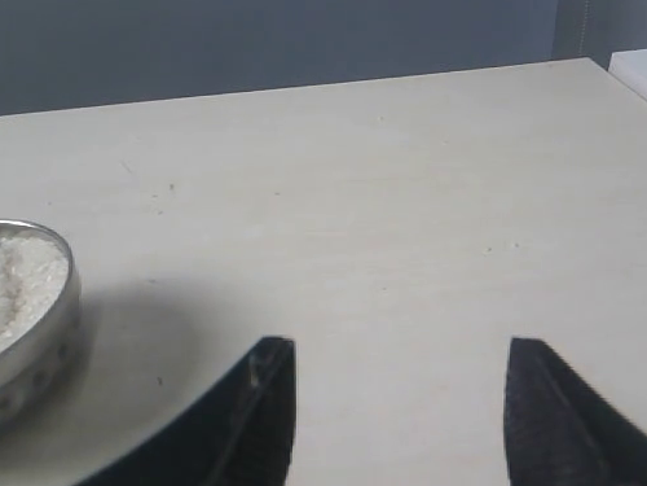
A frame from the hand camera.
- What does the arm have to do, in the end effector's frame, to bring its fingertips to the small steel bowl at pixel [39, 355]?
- left by 166 mm, down by 92 mm, forward by 153 mm
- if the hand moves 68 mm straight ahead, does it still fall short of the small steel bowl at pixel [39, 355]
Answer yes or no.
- yes
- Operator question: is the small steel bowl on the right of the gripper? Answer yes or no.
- no
